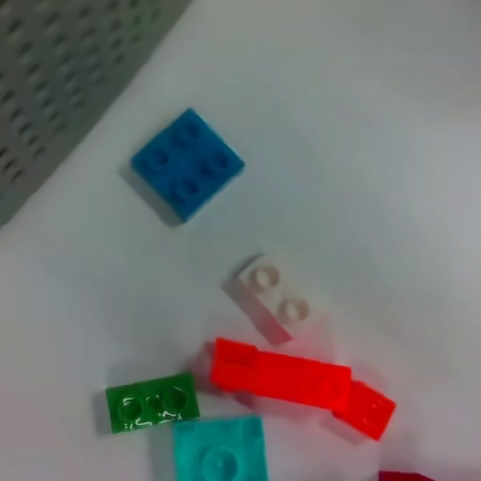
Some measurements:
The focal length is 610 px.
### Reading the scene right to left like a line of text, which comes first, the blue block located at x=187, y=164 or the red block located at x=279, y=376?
the red block

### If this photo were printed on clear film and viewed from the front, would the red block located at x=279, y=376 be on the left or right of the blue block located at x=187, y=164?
right

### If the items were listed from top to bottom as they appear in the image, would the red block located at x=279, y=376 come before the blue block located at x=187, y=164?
no

